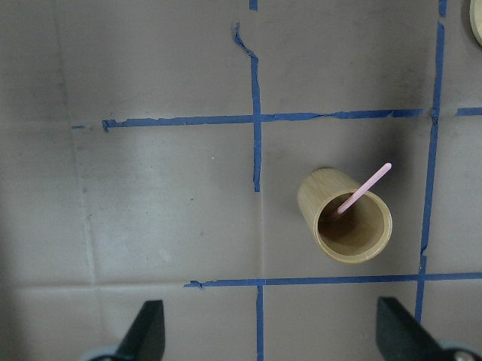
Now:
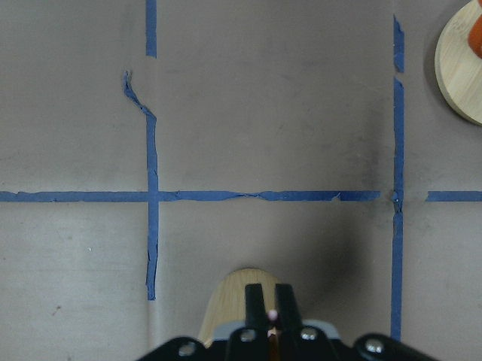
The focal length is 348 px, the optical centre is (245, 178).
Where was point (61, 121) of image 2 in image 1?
[187, 64]
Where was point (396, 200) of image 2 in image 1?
[434, 115]
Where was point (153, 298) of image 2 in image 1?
[258, 191]
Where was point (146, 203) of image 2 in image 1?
[252, 123]
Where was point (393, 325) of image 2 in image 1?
[426, 204]
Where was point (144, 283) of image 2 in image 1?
[251, 180]
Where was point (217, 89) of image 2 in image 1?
[303, 34]
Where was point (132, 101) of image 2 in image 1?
[240, 46]
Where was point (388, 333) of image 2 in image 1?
[423, 210]
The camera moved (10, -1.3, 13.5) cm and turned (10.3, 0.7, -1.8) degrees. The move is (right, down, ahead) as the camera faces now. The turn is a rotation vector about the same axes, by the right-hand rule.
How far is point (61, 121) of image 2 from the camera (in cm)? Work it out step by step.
Same point in image 1: (187, 64)
Lens distortion: small
Corrected for the turn = (187, 64) rotated by (-10.3, -0.7, 1.8) degrees = (188, 128)
Disparity in x = 188 - 61 = 127 px
Pixels from centre = 188 - 245 = -57 px
Depth = (focal length * move right - pixels from centre * move ahead) / disparity = (348 * 10 - (-57) * 13.5) / 127 = (3480 - (-769.5)) / 127 = 4249.5 / 127 = 33.5 cm
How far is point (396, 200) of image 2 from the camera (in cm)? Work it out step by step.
Same point in image 1: (434, 115)
Lens distortion: small
Corrected for the turn = (434, 115) rotated by (-10.3, -0.7, 1.8) degrees = (427, 184)
Disparity in x = 427 - 396 = 31 px
Pixels from centre = 427 - 245 = 182 px
Depth = (focal length * move right - pixels from centre * move ahead) / disparity = (348 * 10 - 182 * 13.5) / 31 = (3480 - 2457) / 31 = 1023 / 31 = 33.0 cm
